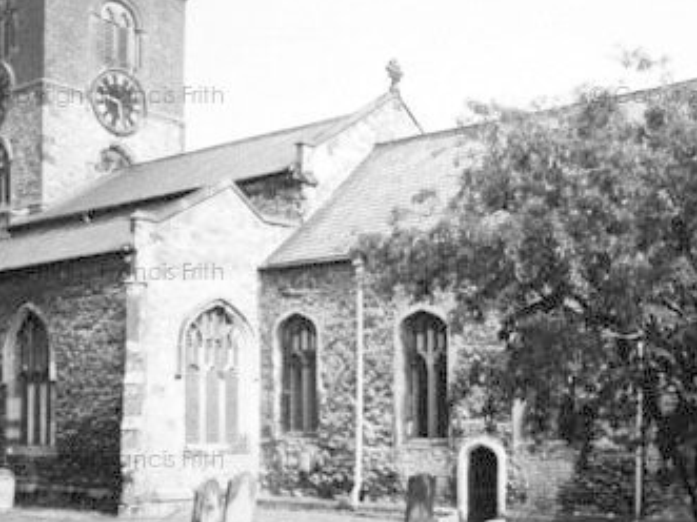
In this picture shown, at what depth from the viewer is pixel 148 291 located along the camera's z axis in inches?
897

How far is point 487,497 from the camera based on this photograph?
20.5m

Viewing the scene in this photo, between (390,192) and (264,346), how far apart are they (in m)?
4.72

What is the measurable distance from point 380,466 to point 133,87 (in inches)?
826

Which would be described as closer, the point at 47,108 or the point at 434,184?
the point at 434,184

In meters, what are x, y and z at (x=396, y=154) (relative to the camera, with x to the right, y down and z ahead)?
(1.28, -2.78, 27.21)

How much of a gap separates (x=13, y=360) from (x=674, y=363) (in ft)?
60.9

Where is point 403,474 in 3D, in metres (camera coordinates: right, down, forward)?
(1.14, 4.43, 21.46)

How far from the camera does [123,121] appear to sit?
37827 millimetres

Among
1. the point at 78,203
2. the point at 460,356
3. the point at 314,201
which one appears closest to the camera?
the point at 460,356

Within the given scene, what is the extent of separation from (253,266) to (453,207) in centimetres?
1324

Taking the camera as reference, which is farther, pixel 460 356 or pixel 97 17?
pixel 97 17

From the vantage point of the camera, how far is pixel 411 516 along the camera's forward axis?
57.5ft

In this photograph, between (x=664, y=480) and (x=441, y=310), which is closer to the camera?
(x=664, y=480)

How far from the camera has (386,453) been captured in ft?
71.6

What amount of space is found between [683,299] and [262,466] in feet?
47.8

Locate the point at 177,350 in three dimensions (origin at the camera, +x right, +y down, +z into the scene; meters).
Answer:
(-3.73, 1.98, 23.31)

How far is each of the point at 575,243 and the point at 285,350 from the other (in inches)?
557

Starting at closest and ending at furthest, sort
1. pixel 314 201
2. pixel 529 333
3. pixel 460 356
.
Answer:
pixel 529 333, pixel 460 356, pixel 314 201

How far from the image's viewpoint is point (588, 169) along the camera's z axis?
1122 centimetres

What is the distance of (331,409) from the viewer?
901 inches

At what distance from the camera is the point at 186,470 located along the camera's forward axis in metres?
23.0

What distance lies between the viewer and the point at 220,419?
24.0 m
